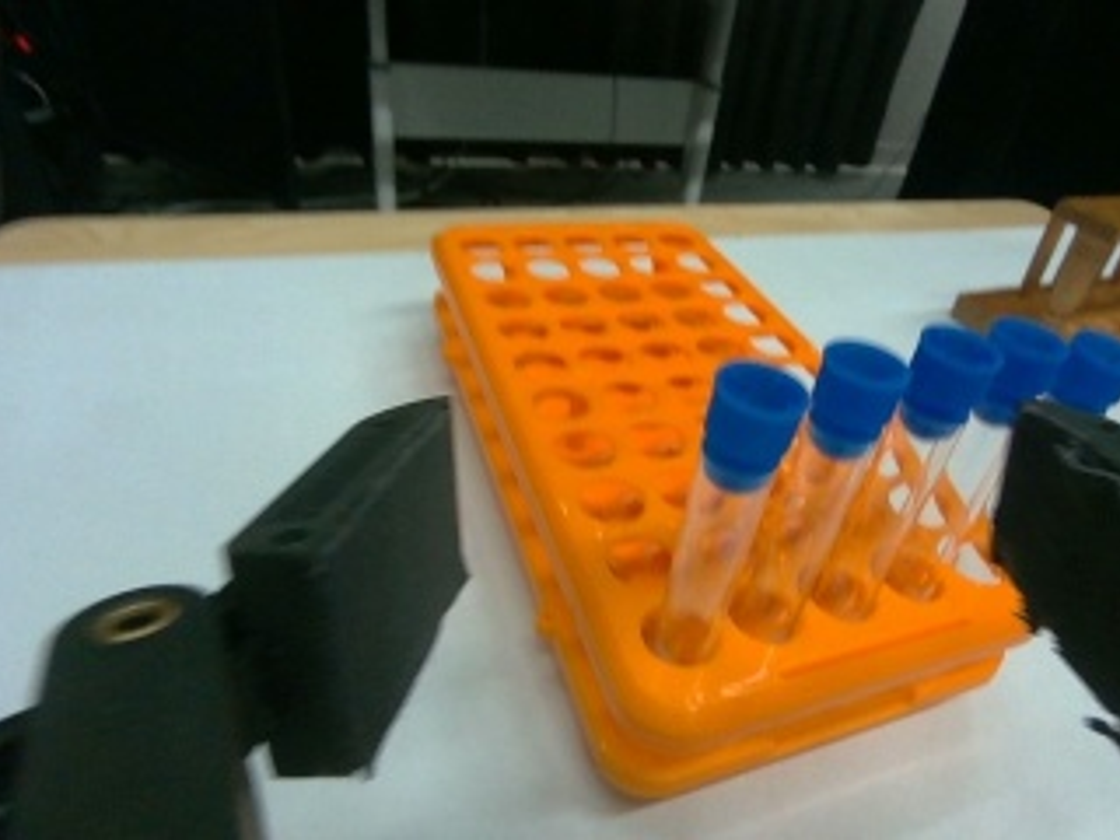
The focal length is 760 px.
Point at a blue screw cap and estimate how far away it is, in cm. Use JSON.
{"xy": [953, 362], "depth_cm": 15.1}
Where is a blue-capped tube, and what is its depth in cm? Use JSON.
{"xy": [862, 376], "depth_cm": 14.3}
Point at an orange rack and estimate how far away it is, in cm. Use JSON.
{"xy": [593, 313], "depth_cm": 28.4}
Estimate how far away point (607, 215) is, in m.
0.54
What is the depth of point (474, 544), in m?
0.25
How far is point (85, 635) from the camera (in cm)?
6.1
